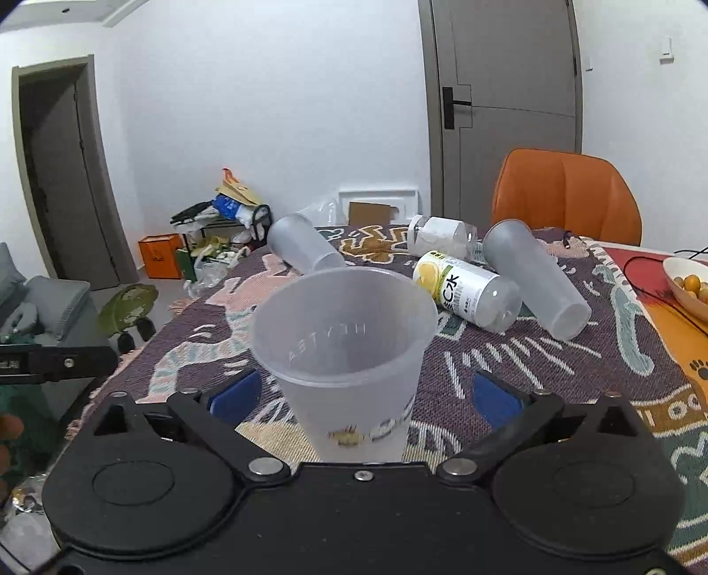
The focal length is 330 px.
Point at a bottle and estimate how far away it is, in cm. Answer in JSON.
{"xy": [475, 294], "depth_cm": 33.7}
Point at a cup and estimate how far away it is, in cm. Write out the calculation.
Position in the image: (343, 338)
Endpoints: (312, 444), (359, 267)
Size in the image = √((359 − 312)² + (444 − 267)²) = 183 px
Real size ≈ 9.9 cm
Distance from the camera = focal length × real size / size in the image = 330 × 9.9 / 183 = 17.9 cm
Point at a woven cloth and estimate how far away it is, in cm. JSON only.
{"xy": [620, 354], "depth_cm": 28.9}
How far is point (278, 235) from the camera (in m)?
0.528
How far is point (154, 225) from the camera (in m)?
2.288
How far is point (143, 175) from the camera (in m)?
2.073
